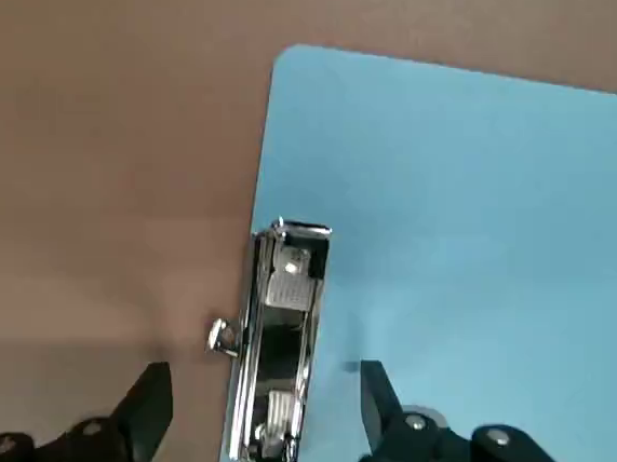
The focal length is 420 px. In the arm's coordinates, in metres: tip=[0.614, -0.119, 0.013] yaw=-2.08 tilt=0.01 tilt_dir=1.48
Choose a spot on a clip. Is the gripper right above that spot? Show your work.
Clip: at (281, 342)
Spot straight below the gripper: (269, 369)
Gap right in the image ≈ 0.004 m
Gap up in the image ≈ 0.010 m
Image right, in the arm's axes = (cos(yaw), sin(yaw)) = (cos(-2.08), sin(-2.08)) = (-0.487, -0.873)
Image up, in the arm's axes = (-sin(yaw), cos(yaw)) = (0.873, -0.487)
Move = gap right × image right + gap up × image up = 0.004 × (-0.487, -0.873) + 0.010 × (0.873, -0.487) = (0.007, -0.008) m
Goal = tip + move = (0.614, -0.119) + (0.007, -0.008) = (0.621, -0.127) m
Length of the move = √(0.007² + (-0.008)²) = 0.011 m
Lined up (within 0.02 m)? 0.011 < 0.02, so yes
